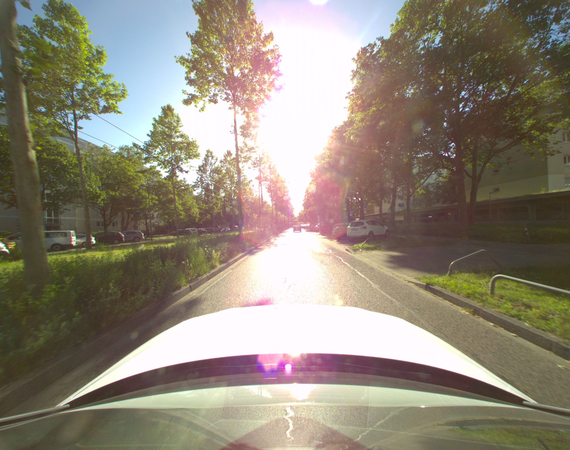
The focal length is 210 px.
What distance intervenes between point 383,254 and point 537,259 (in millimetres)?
4621

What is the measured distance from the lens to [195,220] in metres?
73.2

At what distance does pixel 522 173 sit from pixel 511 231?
85.9ft

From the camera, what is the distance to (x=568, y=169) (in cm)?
2559

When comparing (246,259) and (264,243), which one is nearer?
(246,259)

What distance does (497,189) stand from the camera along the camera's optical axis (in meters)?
31.8

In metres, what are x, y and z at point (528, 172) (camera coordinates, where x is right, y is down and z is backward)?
(31.02, -6.60, -27.57)

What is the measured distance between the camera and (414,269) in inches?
266

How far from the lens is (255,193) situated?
79281 millimetres

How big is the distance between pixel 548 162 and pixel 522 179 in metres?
3.16

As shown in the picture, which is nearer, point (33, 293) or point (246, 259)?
point (33, 293)

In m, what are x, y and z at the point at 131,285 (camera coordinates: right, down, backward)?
(-2.92, 1.14, -3.96)

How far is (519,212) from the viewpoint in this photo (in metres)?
32.1

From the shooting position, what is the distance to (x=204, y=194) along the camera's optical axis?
38.0m

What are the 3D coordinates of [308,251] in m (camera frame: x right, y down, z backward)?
(1.14, 1.54, -12.22)

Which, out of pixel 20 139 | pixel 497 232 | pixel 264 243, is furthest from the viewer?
pixel 264 243

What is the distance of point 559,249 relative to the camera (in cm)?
773

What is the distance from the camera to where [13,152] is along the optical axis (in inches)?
110

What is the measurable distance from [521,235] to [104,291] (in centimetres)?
1562

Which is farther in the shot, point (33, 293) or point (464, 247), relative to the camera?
point (464, 247)

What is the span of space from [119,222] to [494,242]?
67.9m

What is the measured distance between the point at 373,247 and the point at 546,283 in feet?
24.0

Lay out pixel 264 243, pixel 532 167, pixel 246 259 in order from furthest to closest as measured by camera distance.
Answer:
pixel 532 167, pixel 264 243, pixel 246 259
